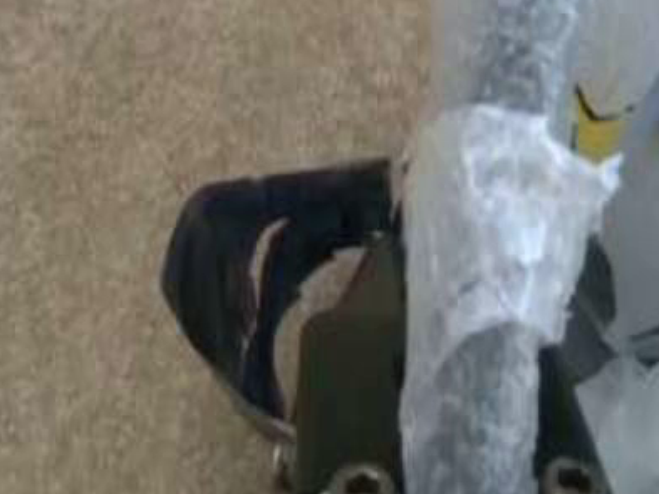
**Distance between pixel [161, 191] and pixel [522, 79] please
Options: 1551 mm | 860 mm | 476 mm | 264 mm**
264 mm

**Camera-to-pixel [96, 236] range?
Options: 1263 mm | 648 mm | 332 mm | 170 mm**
332 mm

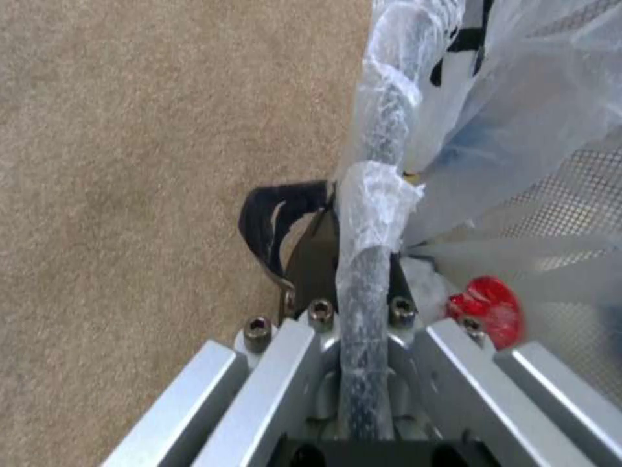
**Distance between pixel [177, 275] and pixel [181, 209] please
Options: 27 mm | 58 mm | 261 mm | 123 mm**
58 mm

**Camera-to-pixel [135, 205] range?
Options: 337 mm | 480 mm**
337 mm

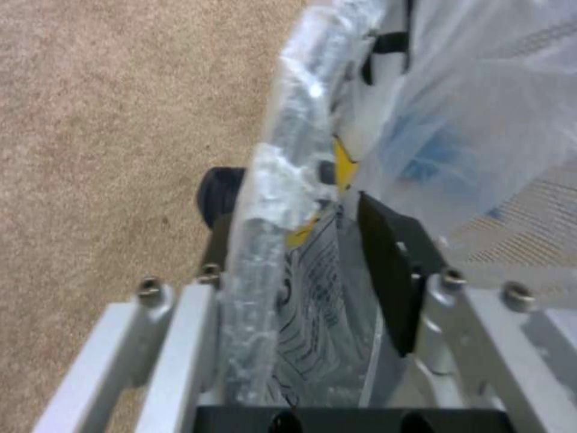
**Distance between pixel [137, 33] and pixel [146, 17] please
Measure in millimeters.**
20 mm

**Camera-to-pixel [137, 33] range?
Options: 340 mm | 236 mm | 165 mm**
340 mm

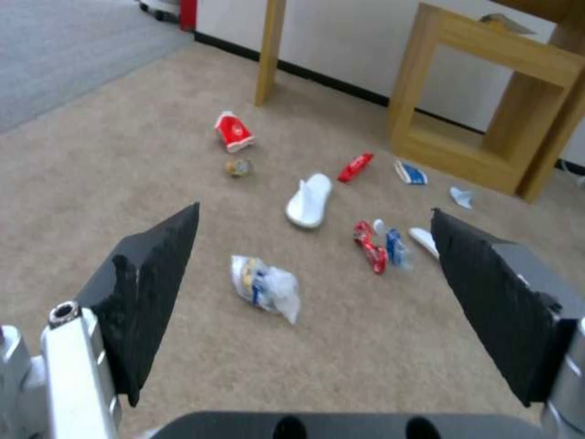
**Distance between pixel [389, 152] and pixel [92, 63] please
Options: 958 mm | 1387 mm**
1387 mm

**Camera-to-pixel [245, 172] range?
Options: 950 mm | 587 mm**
950 mm

